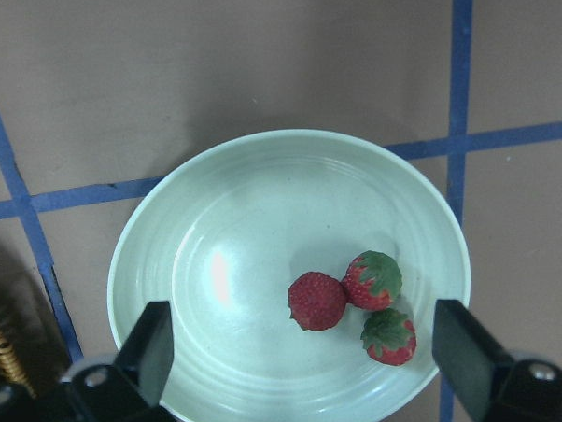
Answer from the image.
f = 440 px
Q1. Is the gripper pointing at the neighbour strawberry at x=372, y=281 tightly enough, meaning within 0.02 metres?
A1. no

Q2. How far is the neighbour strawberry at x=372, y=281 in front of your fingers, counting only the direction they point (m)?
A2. around 0.069 metres

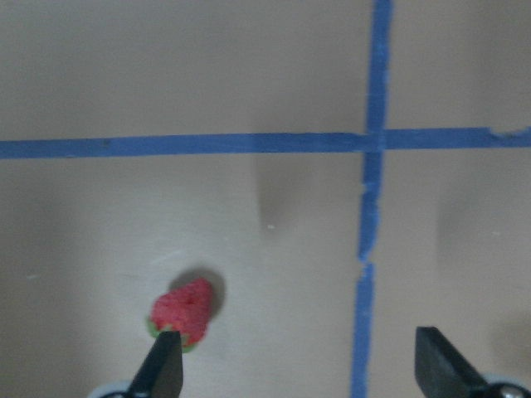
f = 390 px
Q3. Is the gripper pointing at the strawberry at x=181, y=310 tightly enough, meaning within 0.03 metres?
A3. no

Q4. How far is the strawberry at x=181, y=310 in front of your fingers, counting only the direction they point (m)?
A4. around 0.030 metres

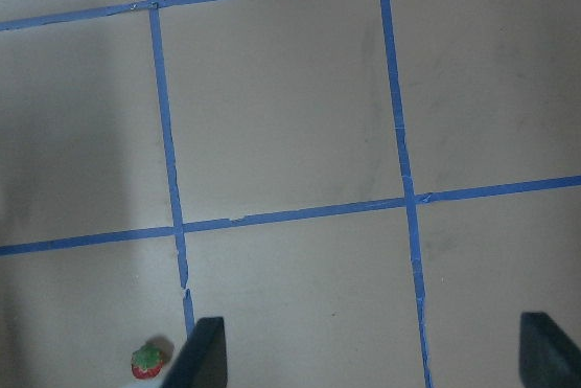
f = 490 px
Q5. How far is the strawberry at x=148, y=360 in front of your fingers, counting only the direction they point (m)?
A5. around 0.305 metres

